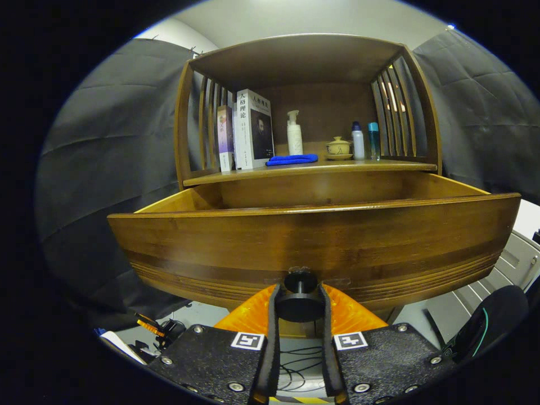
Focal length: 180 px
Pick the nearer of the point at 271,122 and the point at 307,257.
point at 307,257
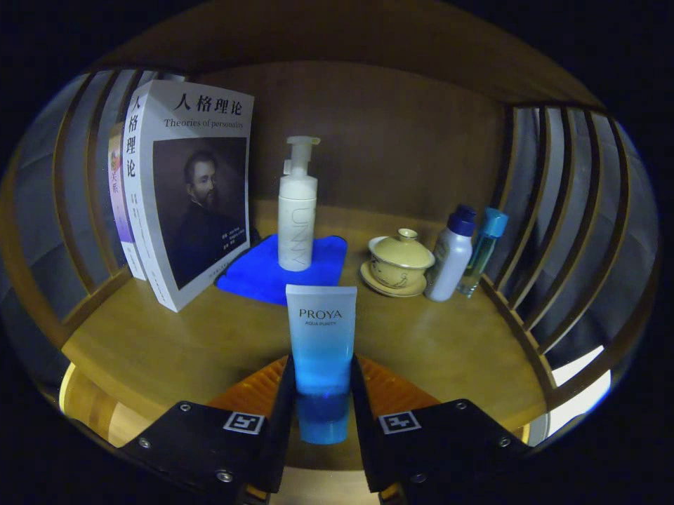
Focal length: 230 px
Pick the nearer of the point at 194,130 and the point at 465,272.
point at 194,130
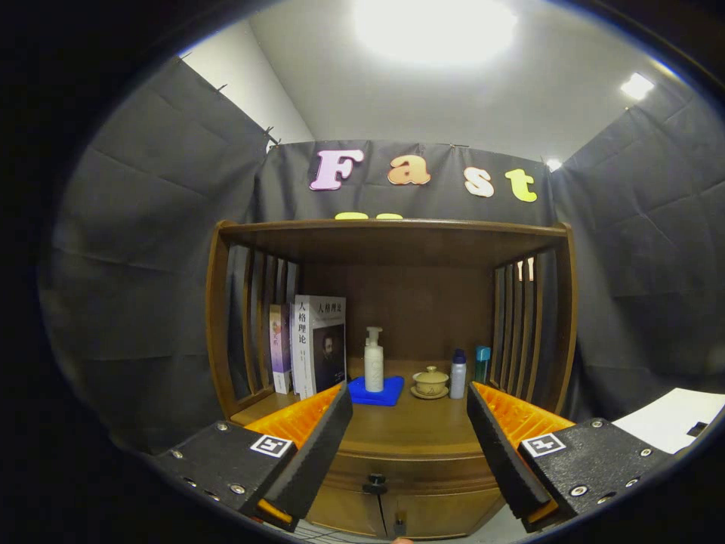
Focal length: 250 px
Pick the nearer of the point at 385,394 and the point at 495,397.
point at 495,397
